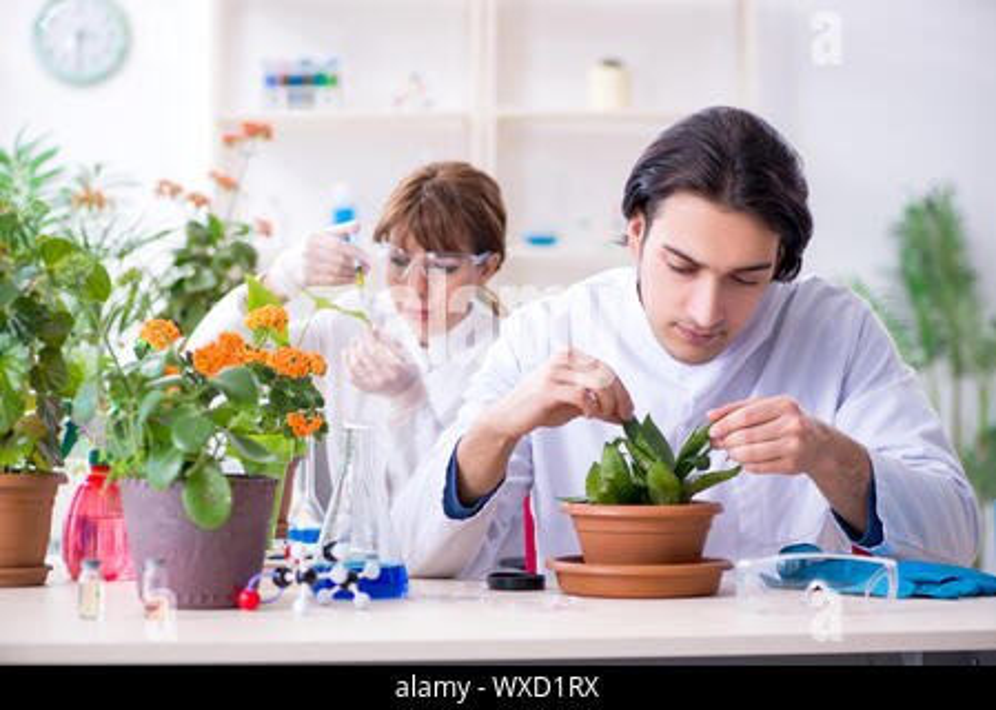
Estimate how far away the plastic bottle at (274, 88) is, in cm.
438.7
